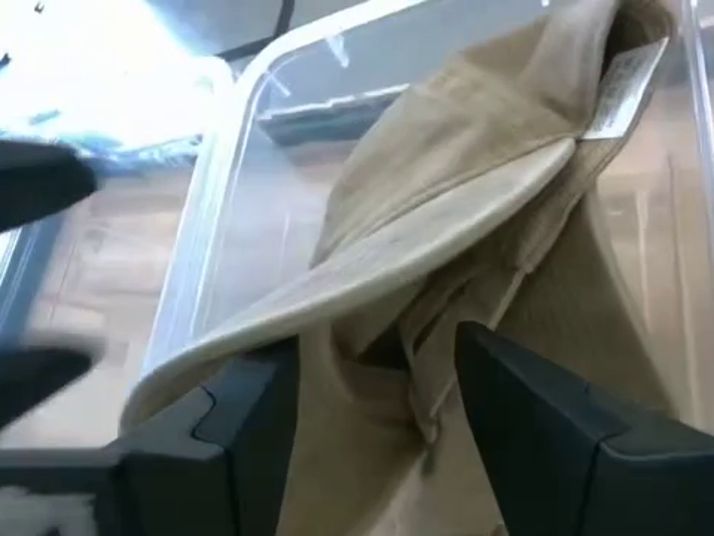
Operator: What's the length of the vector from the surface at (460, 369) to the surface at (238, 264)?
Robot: 5.0 in
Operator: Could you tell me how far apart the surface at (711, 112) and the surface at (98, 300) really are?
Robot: 20.4 in
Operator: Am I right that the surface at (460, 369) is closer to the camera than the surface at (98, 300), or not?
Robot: Yes
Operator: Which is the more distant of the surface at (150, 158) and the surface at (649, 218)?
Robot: The surface at (150, 158)
